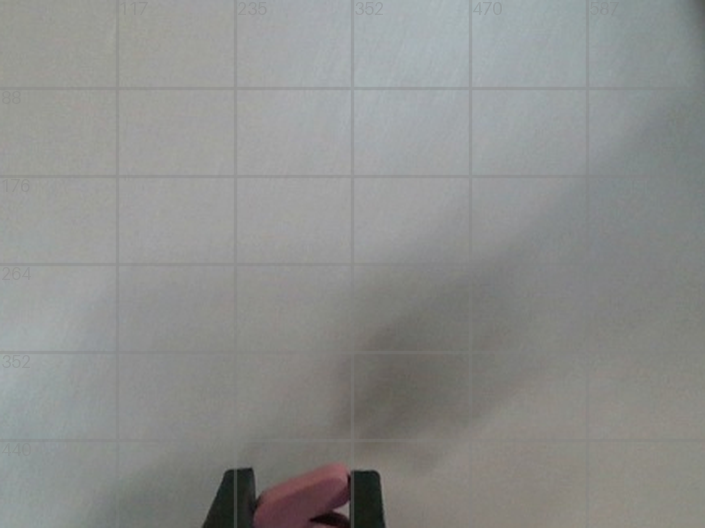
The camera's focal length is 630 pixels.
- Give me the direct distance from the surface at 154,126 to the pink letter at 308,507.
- About 0.120 metres.
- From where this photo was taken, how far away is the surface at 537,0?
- About 0.186 metres.
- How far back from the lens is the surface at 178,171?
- About 0.191 metres.
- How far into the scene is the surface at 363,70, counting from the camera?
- About 0.188 metres.
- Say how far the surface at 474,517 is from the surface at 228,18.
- About 0.175 metres.
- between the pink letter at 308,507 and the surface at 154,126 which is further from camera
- The surface at 154,126.
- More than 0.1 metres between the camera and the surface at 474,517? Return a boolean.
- True
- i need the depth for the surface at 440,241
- About 0.193 metres.
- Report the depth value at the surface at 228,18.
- About 0.186 metres.
